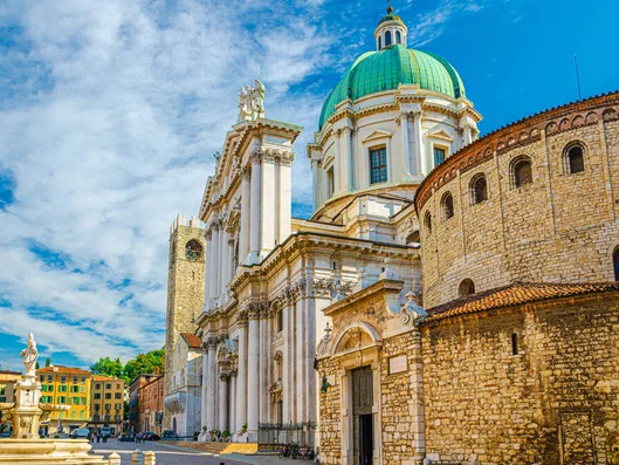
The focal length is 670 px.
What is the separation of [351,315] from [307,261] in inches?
506

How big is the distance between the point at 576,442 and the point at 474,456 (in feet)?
8.41

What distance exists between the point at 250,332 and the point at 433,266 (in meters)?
16.0

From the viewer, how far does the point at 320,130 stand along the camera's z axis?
53.0 m

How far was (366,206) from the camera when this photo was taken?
134ft

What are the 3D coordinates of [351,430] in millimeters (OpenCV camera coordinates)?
(1335, 6271, 21329)

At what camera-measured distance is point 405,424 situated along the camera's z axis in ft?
60.1

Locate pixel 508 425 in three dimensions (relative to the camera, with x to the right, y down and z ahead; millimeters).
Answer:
(4628, 4492, 15653)

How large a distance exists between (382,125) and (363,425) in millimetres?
30291

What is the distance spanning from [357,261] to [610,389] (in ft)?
72.8

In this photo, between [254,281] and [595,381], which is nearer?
[595,381]

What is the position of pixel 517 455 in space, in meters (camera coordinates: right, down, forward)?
(4.72, 5.04, 15.26)

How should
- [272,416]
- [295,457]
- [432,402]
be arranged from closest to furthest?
[432,402] → [295,457] → [272,416]

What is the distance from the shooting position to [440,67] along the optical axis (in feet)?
166

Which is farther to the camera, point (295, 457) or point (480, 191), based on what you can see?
point (295, 457)

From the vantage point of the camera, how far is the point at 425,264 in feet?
91.8

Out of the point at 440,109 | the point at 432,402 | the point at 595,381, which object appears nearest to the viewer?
the point at 595,381

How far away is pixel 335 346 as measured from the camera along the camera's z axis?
22.8 meters

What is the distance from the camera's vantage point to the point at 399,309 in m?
19.3

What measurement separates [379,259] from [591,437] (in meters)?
22.7

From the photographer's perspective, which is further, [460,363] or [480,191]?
[480,191]

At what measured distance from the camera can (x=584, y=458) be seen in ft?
47.5

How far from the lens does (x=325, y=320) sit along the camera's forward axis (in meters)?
34.3
